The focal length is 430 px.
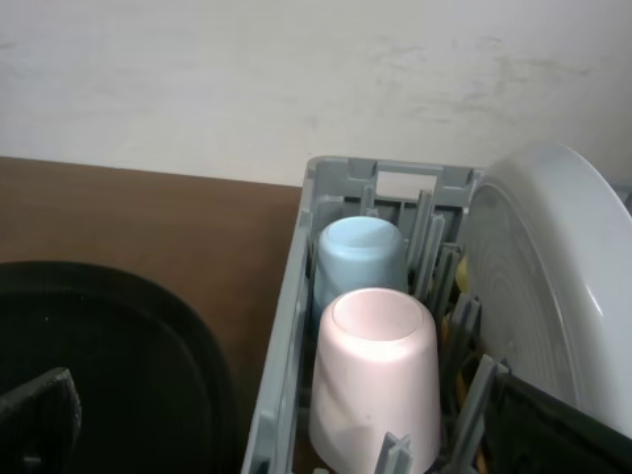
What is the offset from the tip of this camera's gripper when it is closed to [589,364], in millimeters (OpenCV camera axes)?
(82, 0, 27)

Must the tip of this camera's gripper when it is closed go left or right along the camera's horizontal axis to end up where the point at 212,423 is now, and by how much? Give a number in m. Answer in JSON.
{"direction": "left", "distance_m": 0.059}

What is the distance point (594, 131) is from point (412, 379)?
1.674 ft

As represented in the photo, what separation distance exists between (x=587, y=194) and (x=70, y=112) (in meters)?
0.675

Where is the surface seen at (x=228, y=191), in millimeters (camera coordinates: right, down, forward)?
(-125, -64, 599)

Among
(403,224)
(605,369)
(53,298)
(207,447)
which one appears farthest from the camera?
(403,224)

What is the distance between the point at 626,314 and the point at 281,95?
0.518m

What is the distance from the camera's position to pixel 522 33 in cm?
51.8

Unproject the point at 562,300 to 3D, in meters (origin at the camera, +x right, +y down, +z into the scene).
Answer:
(0.072, 0.019, 0.131)

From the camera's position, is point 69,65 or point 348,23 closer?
point 348,23

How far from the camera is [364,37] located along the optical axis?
53.3cm

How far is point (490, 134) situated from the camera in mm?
576

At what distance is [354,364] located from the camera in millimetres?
201

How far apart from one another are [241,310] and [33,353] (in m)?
0.167

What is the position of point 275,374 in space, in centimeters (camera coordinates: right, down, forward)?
(-1.8, 6.1, 18.9)

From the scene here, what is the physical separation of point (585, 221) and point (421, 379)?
0.107 m

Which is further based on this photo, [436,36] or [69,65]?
[69,65]

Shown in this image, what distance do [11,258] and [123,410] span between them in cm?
25.4

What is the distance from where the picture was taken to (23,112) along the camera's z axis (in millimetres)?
614

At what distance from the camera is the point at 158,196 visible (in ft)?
1.866

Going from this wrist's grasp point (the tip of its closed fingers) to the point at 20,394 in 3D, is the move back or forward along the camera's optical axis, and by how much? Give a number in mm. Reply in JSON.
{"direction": "back", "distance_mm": 21}

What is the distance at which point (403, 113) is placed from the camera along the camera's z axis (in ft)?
1.880

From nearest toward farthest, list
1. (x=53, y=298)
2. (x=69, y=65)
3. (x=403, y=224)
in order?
1. (x=53, y=298)
2. (x=403, y=224)
3. (x=69, y=65)

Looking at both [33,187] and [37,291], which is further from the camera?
[33,187]

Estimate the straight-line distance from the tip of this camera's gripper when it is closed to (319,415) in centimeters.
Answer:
14.5

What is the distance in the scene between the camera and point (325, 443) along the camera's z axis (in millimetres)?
227

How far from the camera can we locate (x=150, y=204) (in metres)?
0.547
